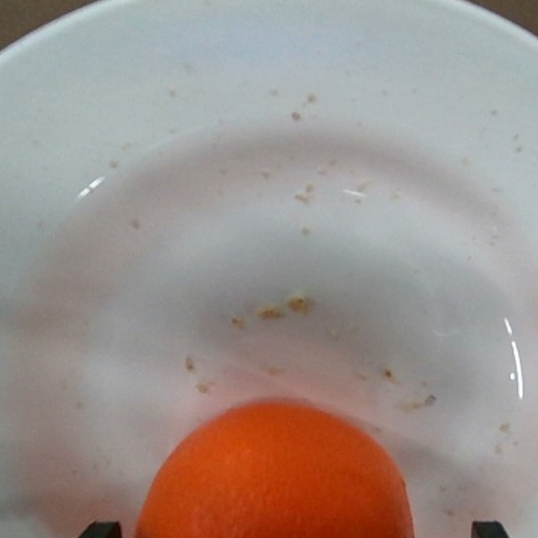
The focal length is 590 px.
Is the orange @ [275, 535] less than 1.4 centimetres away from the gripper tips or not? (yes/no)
no
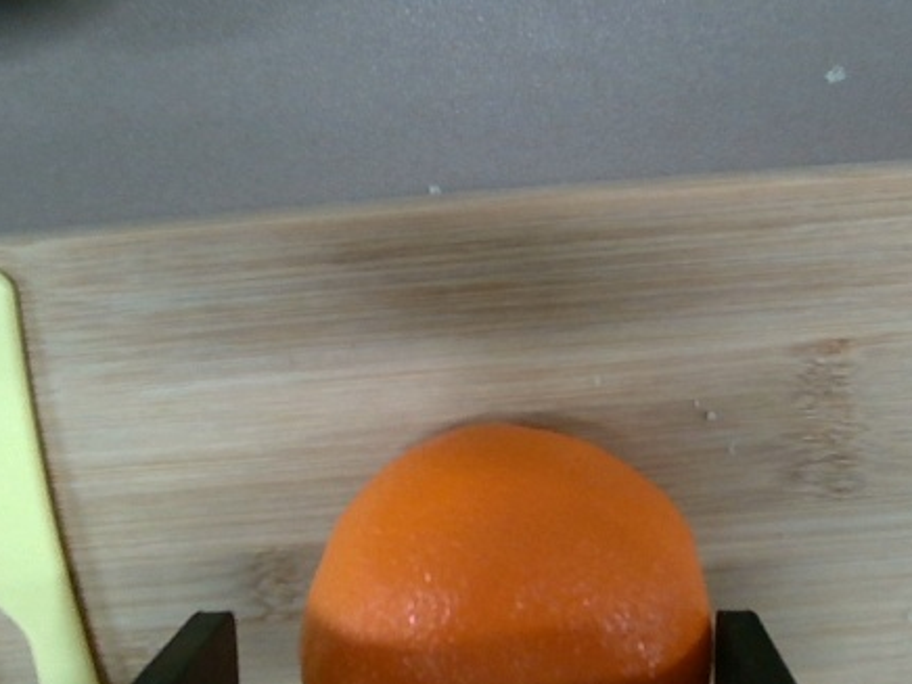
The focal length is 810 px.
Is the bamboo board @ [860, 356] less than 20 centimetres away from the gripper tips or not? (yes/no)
yes
